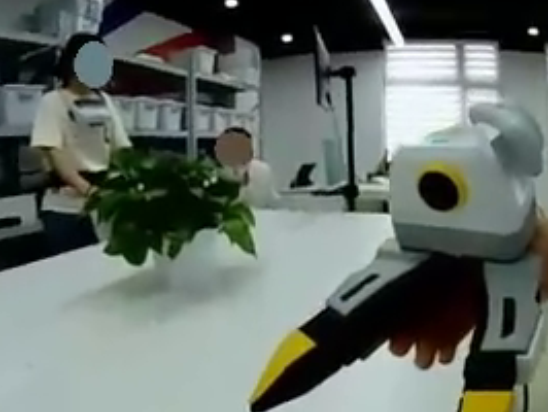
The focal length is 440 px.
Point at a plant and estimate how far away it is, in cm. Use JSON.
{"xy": [155, 198], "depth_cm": 79.7}
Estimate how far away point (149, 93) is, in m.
3.73
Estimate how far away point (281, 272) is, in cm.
101.1
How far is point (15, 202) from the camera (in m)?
2.17
